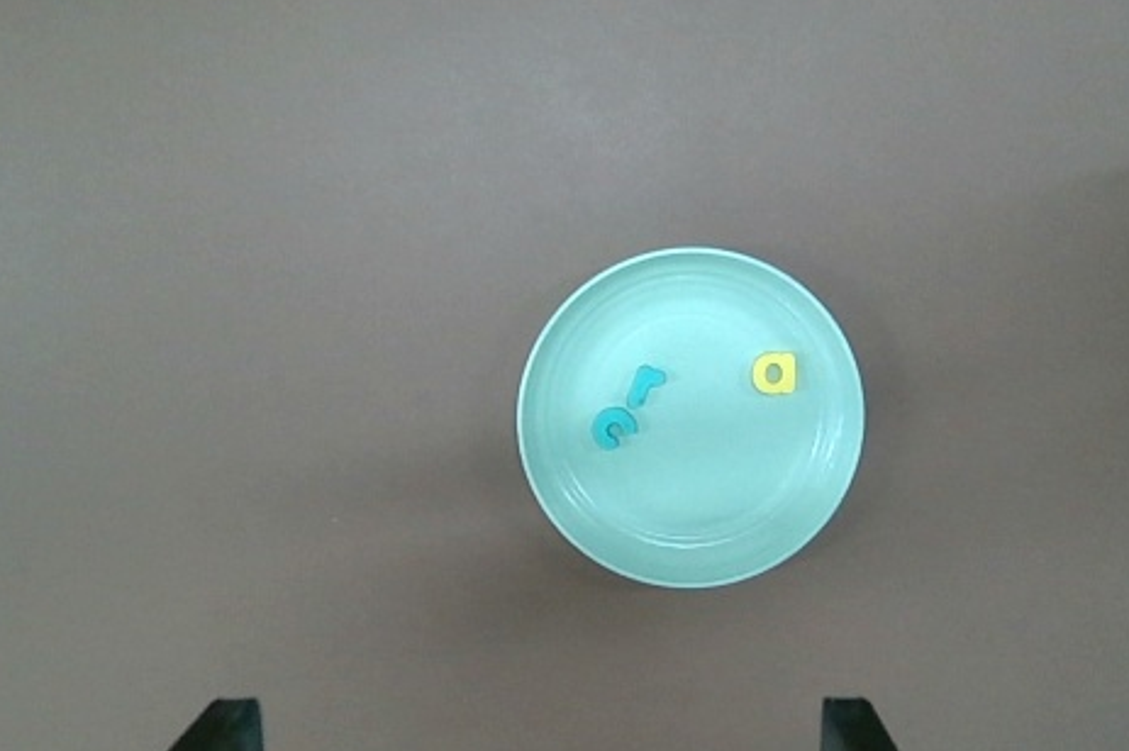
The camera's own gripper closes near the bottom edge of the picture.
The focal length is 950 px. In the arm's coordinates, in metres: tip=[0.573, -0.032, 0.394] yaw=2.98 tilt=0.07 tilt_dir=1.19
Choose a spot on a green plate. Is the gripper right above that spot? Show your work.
Green plate: pixel (686, 454)
Where the gripper would land: (597, 365)
Error right in the picture ≈ 0.051 m
Error up in the picture ≈ -0.054 m
Picture right, in the arm's axes = (cos(yaw), sin(yaw)) = (cos(2.98), sin(2.98)) = (-0.987, 0.161)
Picture up, in the arm's axes = (-sin(yaw), cos(yaw)) = (-0.161, -0.987)
Move = error right × picture right + error up × picture up = 0.051 × (-0.987, 0.161) + (-0.054) × (-0.161, -0.987) = (-0.042, 0.062) m
Target = tip + move = (0.573, -0.032) + (-0.042, 0.062) = (0.531, 0.030) m
Distance to move = √((-0.042)² + 0.062²) = 0.075 m
Lined up (within 0.02 m)? 0.075 ≥ 0.02, so no
